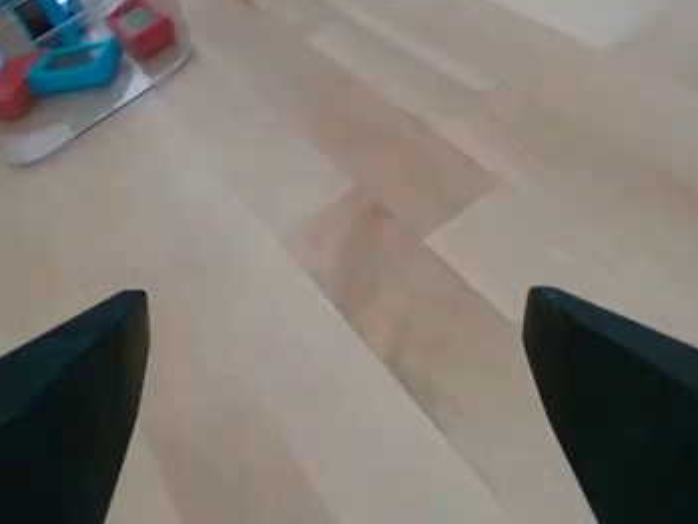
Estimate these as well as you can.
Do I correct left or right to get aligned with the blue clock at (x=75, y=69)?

Left

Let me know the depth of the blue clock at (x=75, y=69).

About 0.441 metres

